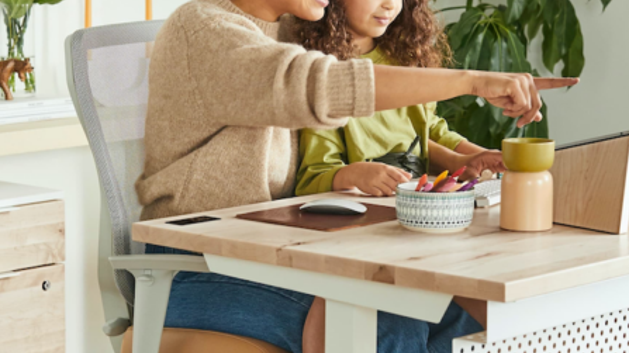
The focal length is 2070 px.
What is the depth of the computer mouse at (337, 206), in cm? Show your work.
Endpoints: (300, 206), (366, 209)
Actual span ~ 10.6 cm
Span in the image = sqrt((366 - 300)**2 + (209 - 206)**2) = 66 px
Depth = focal length * actual span / span in the image = 2070 * 10.6 / 66 = 332.5 cm
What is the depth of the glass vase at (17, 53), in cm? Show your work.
Endpoints: (28, 7), (32, 92)
Actual span ~ 18.3 cm
Span in the image = sqrt((32 - 28)**2 + (92 - 7)**2) = 85 px
Depth = focal length * actual span / span in the image = 2070 * 18.3 / 85 = 445.7 cm
